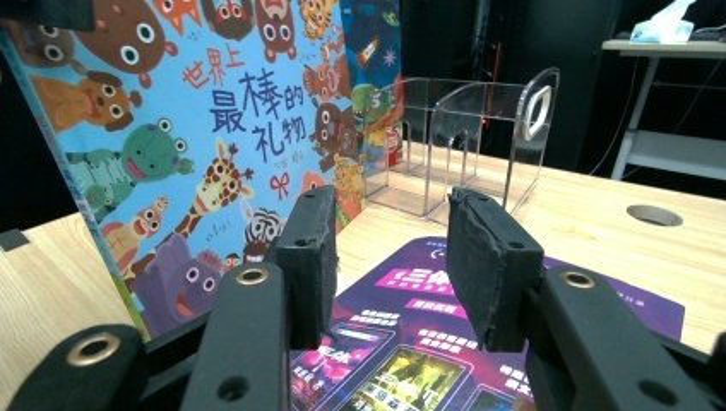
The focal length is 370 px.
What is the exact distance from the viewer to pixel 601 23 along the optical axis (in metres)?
1.33

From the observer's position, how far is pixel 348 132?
0.38 m

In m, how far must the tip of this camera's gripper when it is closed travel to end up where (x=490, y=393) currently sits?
0.11

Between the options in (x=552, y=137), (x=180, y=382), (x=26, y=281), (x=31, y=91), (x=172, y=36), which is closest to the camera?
(x=180, y=382)

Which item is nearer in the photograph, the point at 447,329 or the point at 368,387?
the point at 368,387

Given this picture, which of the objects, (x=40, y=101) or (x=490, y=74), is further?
(x=490, y=74)

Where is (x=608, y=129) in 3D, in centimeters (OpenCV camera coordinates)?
(109.7, -33.7, 164.3)

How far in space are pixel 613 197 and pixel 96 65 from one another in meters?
0.51

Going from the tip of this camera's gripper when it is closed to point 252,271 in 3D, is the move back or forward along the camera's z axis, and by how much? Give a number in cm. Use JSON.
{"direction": "back", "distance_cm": 4.1}

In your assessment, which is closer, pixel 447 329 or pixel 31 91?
pixel 31 91

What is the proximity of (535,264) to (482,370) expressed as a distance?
125 millimetres

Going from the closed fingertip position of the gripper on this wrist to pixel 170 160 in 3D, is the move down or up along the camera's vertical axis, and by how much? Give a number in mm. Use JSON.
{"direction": "up", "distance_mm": 32}

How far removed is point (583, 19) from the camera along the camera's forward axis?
4.619 feet

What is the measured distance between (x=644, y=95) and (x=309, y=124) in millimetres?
1665

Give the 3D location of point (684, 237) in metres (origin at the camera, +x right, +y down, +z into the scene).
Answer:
(0.316, 0.032, 0.363)

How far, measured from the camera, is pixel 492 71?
1.91 metres

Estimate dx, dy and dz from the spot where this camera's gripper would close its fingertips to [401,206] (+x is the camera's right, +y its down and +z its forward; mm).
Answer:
(37, -5, 319)

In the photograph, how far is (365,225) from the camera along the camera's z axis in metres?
0.40

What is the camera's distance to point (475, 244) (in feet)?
0.29

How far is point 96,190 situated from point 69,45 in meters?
0.07

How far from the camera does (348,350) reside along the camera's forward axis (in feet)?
0.68

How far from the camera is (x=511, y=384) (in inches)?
6.72

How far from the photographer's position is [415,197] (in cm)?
44.9

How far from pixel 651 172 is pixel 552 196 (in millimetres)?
1782

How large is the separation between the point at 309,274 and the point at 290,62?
0.845 feet

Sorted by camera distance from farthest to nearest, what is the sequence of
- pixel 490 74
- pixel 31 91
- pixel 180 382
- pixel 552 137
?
pixel 490 74 > pixel 552 137 > pixel 31 91 > pixel 180 382

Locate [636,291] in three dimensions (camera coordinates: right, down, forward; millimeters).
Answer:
(167, 53, 225)
